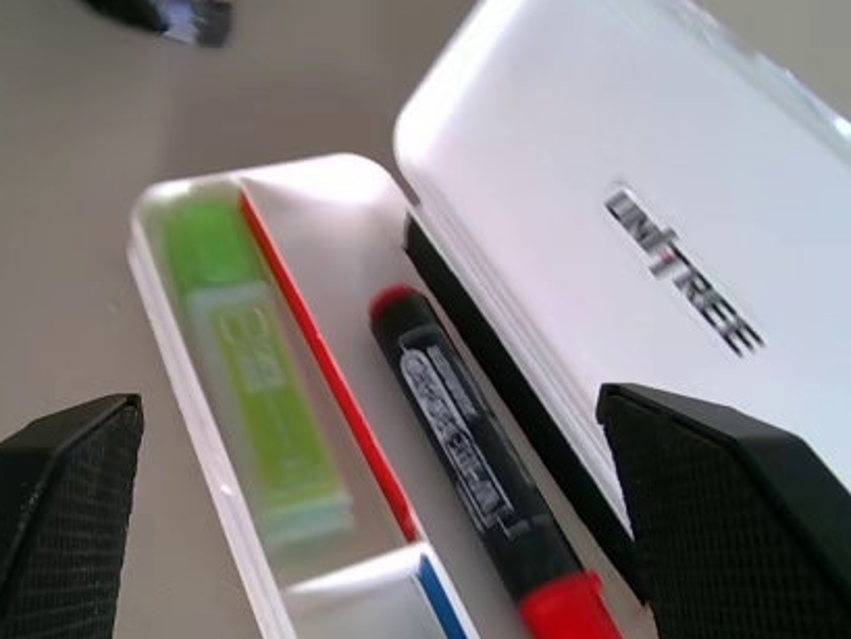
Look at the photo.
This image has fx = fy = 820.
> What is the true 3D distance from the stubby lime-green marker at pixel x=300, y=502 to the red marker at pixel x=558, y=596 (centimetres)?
6.2cm
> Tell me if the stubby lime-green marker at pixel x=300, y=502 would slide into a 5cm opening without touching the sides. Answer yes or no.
yes
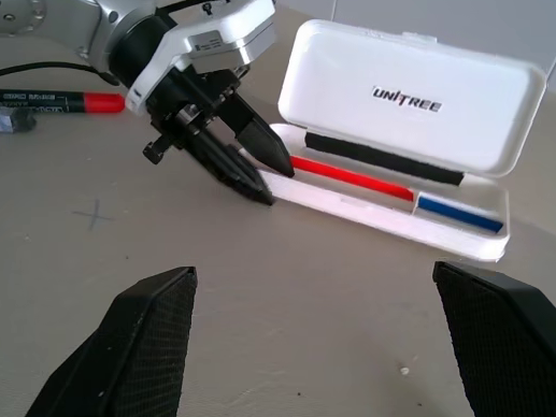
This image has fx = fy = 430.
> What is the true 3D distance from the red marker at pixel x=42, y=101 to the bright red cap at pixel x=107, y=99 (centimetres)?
5.4cm
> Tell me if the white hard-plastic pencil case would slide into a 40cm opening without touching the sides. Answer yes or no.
yes
